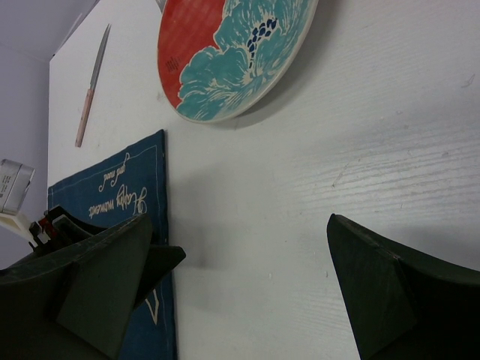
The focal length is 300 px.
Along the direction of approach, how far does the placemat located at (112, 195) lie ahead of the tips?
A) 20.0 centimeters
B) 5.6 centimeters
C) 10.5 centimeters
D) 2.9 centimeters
A
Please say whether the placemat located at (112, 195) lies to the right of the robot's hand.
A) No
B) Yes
A
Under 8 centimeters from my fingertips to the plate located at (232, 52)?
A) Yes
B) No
B
